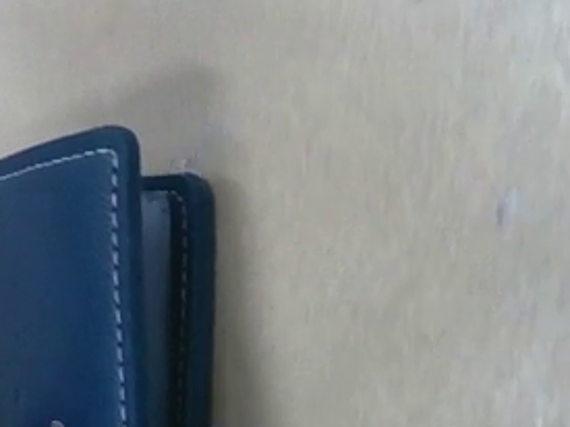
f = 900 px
1. quick q: the spot at [79, 260] under 4 inches from the cam?
[1] No
[2] Yes
1
2. What's farther from the viewpoint: the spot at [38, 162] or the spot at [546, 229]?
[1] the spot at [546, 229]
[2] the spot at [38, 162]
2
3. If I'm looking through this camera, how far away is the spot at [479, 77]?
[1] 4 inches
[2] 16 inches
[3] 8 inches
1
4. Depth ordering question: the spot at [59, 96] in front of the spot at [173, 394] relative to the camera?
[1] Yes
[2] No
2
5. Depth of the spot at [334, 131] from the viewer?
[1] 5 inches
[2] 9 inches
[3] 15 inches
1
